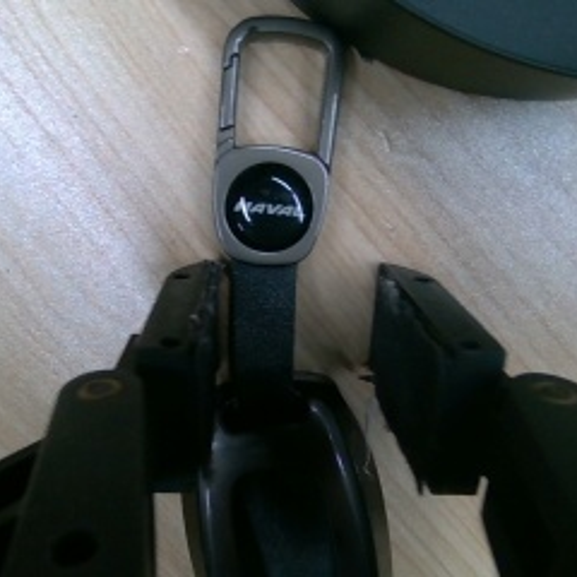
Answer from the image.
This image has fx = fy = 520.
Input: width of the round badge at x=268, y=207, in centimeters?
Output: I'd say 1.3 centimeters.
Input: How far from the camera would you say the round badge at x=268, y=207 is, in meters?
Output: The round badge at x=268, y=207 sits about 0.081 meters away.
